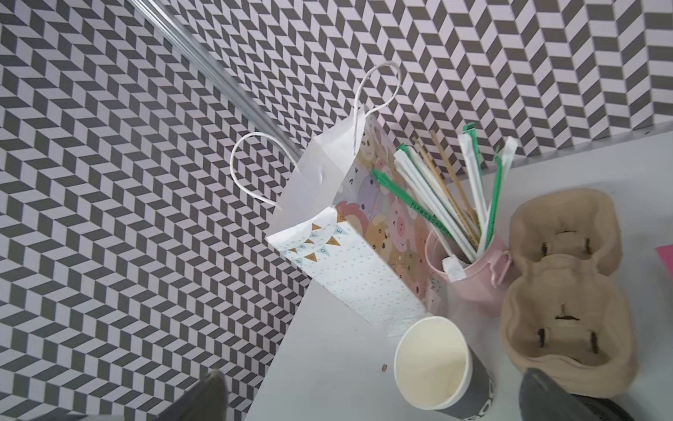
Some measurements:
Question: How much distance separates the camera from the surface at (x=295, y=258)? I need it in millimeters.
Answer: 361 millimeters

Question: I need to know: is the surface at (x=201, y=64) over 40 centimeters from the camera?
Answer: yes

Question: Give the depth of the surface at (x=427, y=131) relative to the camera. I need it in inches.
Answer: 22.4 inches

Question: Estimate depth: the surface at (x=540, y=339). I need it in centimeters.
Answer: 27.7 centimeters

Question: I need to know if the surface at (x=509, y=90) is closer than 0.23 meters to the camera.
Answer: no

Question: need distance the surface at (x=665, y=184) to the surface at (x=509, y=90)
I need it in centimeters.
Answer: 22.9 centimeters

